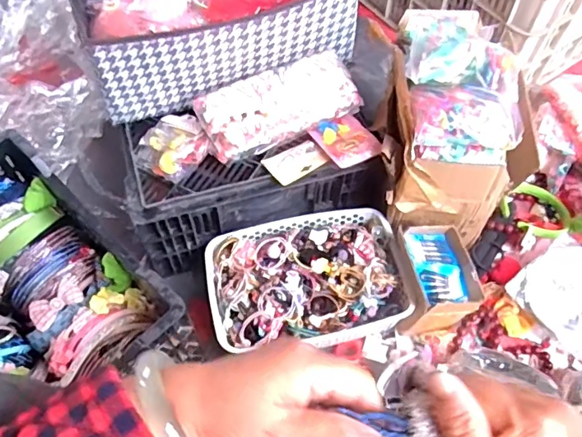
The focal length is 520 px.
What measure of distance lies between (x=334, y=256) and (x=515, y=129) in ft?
1.02

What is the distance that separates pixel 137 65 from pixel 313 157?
28.1 cm

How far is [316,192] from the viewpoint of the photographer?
32.94 inches

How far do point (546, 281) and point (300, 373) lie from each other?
26.45 inches

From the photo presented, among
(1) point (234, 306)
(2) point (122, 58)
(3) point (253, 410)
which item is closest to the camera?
(3) point (253, 410)

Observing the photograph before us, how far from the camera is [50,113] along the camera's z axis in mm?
1033

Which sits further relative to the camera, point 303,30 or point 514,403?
point 303,30

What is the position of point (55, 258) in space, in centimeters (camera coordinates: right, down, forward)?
(-33.5, 5.7, 74.0)

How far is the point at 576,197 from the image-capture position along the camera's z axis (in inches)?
38.78

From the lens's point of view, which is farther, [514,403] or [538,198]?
[538,198]

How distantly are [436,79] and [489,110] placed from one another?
0.264ft

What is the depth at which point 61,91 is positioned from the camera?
41.53 inches

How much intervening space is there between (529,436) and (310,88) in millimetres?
592

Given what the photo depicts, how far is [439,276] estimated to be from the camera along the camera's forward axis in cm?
77.8

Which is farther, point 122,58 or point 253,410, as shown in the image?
point 122,58

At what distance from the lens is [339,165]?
0.77 m

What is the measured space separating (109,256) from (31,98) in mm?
482

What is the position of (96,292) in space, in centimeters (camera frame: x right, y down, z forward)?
(-26.8, 10.1, 71.7)

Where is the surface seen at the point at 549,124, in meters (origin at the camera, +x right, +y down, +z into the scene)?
(0.489, -0.179, 0.994)

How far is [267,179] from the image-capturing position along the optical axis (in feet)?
2.52

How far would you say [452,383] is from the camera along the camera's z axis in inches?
10.53

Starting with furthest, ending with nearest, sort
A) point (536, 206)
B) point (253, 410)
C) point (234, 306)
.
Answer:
point (536, 206), point (234, 306), point (253, 410)

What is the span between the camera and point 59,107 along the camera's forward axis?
1039 millimetres
